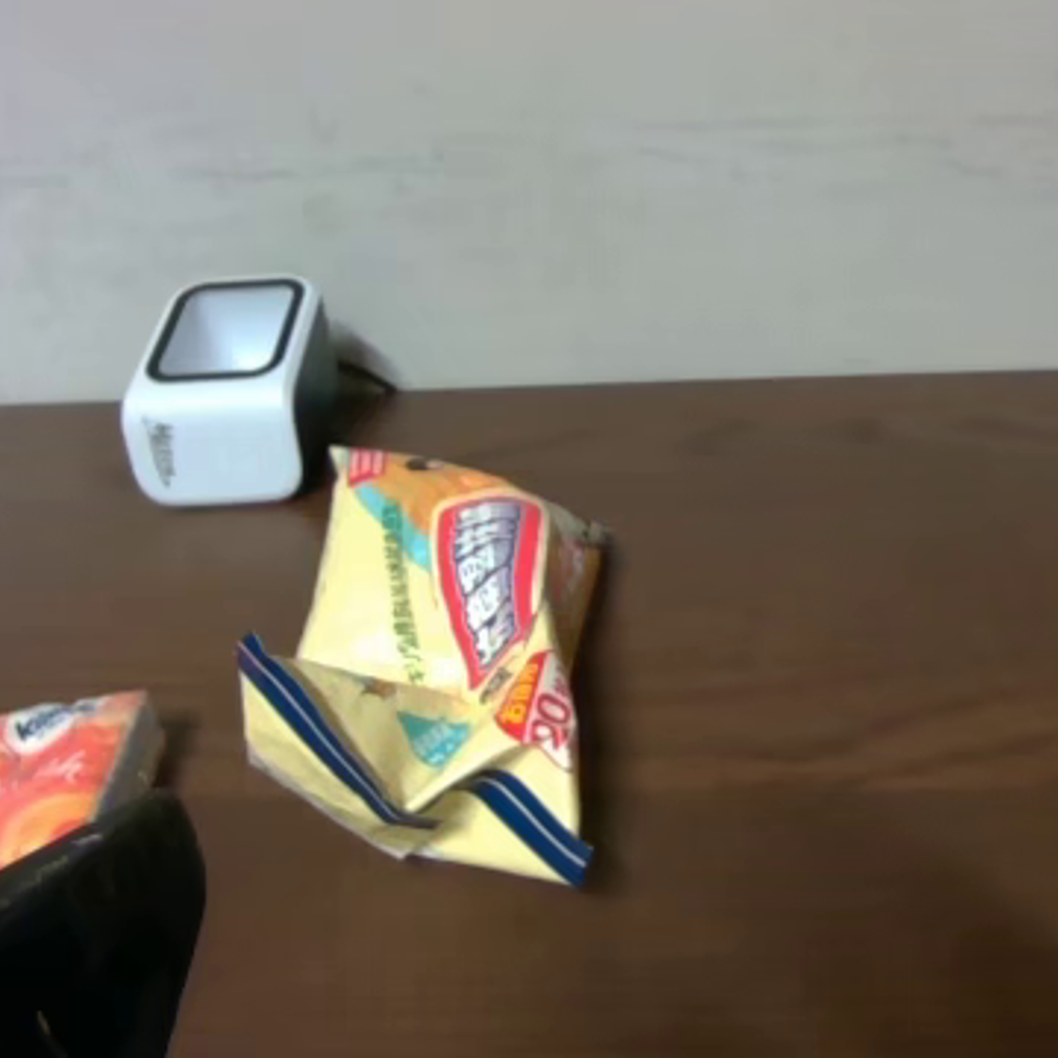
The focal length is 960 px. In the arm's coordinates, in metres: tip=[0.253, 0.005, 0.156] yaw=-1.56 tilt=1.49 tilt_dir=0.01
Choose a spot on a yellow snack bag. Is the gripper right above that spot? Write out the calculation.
Yellow snack bag: at (407, 724)
Going straight down, the gripper lands: below the picture
Gap right in the picture ≈ -0.084 m
Gap up in the picture ≈ 0.152 m
Picture right, in the arm's axes = (cos(yaw), sin(yaw)) = (cos(-1.56), sin(-1.56)) = (0.011, -1.000)
Picture up, in the arm's axes = (-sin(yaw), cos(yaw)) = (1.000, 0.011)
Move = gap right · picture right + gap up · picture up = -0.084 · (0.011, -1.000) + 0.152 · (1.000, 0.011) = (0.151, 0.086) m
New position = tip + move = (0.253, 0.005) + (0.151, 0.086) = (0.404, 0.091) m
Distance to move = √(0.151² + 0.086²) = 0.174 m
Lined up (within 0.02 m)? 0.174 ≥ 0.02, so no
